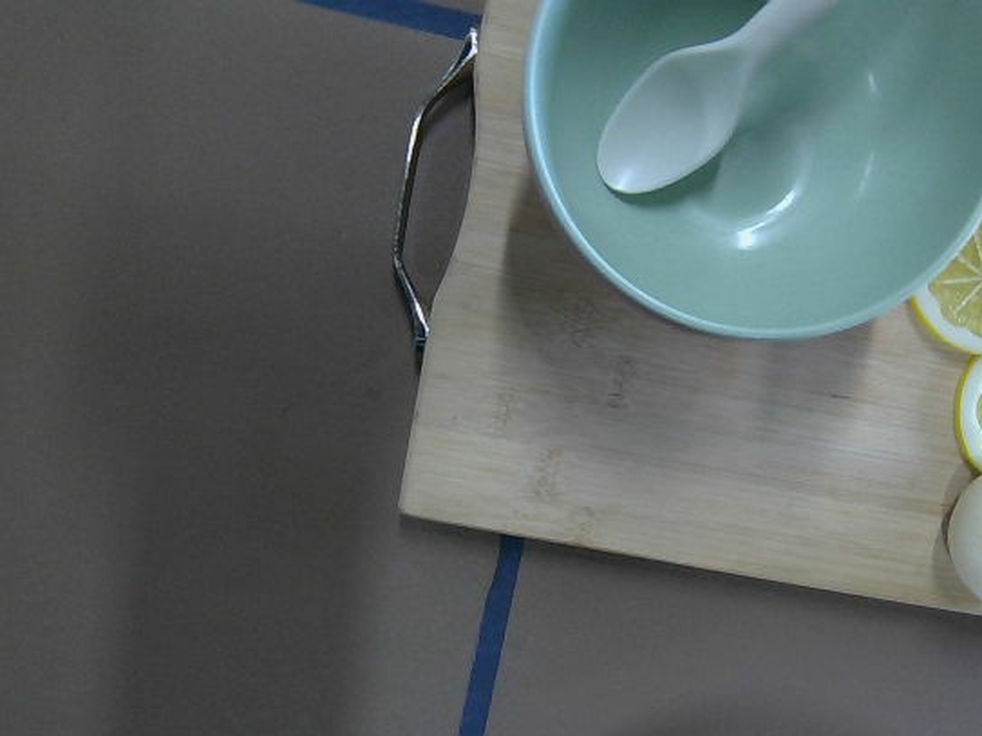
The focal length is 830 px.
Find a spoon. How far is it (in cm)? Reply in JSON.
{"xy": [677, 116], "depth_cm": 26.7}
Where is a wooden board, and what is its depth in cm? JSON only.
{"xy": [581, 420], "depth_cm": 30.6}
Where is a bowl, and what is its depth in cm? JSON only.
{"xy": [858, 176], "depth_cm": 27.1}
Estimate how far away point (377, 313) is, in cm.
30.7
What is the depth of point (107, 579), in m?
0.31
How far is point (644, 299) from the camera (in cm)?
23.5
